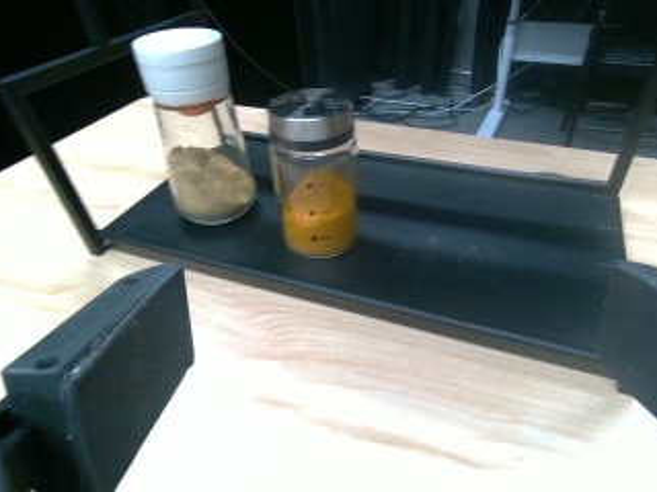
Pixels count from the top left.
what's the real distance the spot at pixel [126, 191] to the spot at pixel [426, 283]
They're about 30.1 cm apart.
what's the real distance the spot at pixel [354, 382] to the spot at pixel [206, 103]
They're about 20.1 cm apart.
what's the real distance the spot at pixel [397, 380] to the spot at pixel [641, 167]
They're about 34.6 cm apart.
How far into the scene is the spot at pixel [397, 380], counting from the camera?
24.5 cm or so.
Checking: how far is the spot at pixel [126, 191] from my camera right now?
43.0 cm from the camera.
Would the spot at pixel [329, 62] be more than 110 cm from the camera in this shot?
Yep.
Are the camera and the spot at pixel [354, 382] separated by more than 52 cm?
Nope.
